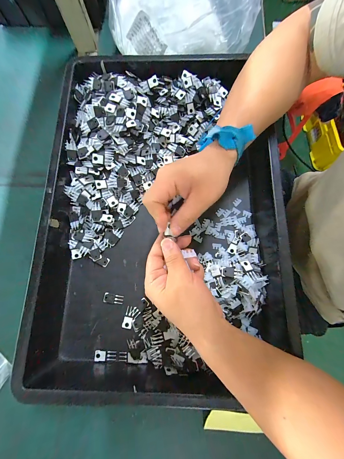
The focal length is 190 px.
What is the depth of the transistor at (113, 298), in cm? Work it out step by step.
Opposite edges: (103, 297), (123, 301)
Actual size ≈ 3.6 cm
Size in pixels = √((123 − 103)² + (301 − 297)²) = 20 px
Distance = focal length × actual size ÷ size in pixels = 190 × 3.6 ÷ 20 = 34.2 cm
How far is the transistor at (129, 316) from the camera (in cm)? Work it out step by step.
Opposite edges: (134, 306), (126, 329)
Actual size ≈ 4.1 cm
Size in pixels = √((134 − 126)² + (329 − 306)²) = 24 px
Distance = focal length × actual size ÷ size in pixels = 190 × 4.1 ÷ 24 = 32.5 cm
